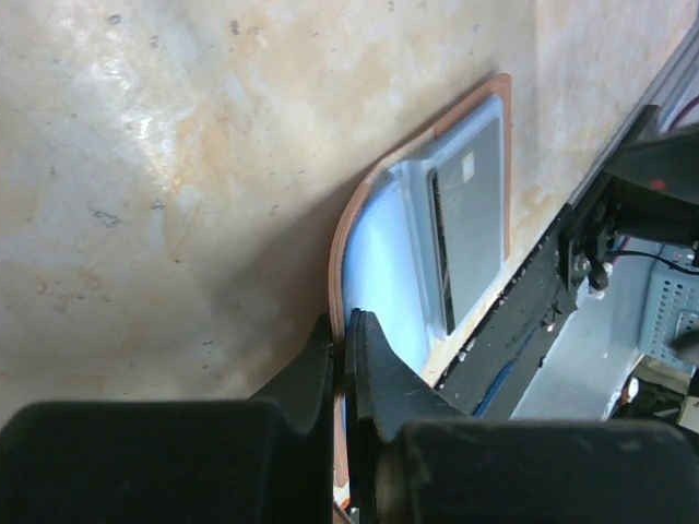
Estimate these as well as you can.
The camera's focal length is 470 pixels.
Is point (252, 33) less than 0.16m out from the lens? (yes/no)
Yes.
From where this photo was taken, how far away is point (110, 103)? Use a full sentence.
The distance from the camera to point (110, 103) comes out to 0.097m.
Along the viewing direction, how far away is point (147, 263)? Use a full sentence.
The camera is separated from point (147, 263) by 0.113m.
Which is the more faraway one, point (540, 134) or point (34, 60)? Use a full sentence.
Comparing point (540, 134) with point (34, 60), the object at greater depth is point (540, 134).
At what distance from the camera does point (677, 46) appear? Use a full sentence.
The distance from the camera to point (677, 46) is 0.455m.
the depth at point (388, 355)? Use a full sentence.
Point (388, 355) lies at roughly 0.112m from the camera.
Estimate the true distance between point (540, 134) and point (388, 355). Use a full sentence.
As the crow flies, point (540, 134) to point (388, 355) is 0.205m.
